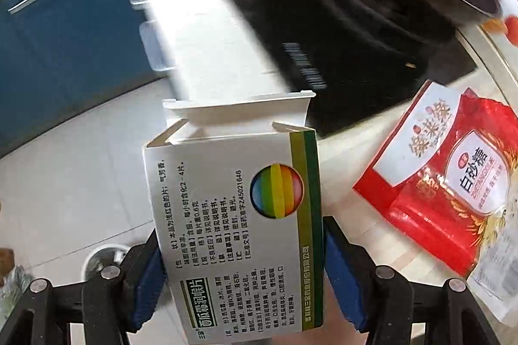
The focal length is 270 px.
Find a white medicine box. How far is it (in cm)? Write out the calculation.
Position in the image: (236, 224)
Opposite edges: (154, 226), (321, 210)
Size in the image = √((321 - 154)² + (226 - 210)²) = 168 px
True size ≈ 6.2 cm
Depth = focal length × true size / size in the image = 270 × 6.2 / 168 = 10.0 cm
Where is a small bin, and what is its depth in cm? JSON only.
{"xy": [102, 258], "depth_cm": 75.5}
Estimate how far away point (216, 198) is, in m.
0.092
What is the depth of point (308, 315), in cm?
9.6
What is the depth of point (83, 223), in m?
0.909
